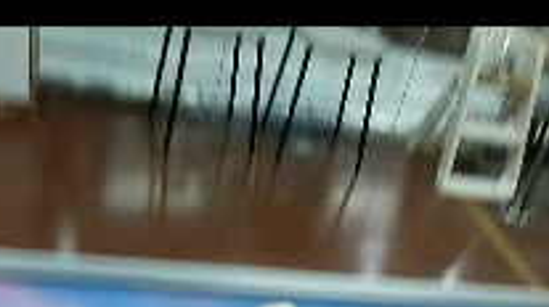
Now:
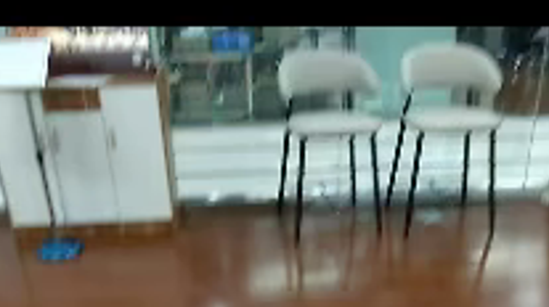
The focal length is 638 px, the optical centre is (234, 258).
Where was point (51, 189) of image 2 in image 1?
out of view
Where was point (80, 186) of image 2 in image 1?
out of view
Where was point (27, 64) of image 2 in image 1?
out of view
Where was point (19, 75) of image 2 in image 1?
out of view
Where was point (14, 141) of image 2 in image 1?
out of view
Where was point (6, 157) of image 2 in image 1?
out of view
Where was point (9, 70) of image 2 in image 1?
out of view
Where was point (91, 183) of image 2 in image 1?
out of view
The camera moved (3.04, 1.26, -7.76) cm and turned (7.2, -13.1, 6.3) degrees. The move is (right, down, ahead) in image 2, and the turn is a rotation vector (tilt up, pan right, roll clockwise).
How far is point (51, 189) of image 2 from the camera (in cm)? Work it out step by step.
Match in image 1: out of view, so can't triangulate
Estimated depth ~ 266.4 cm
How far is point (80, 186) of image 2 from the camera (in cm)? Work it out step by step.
Match in image 1: out of view, so can't triangulate
Estimated depth ~ 265.6 cm
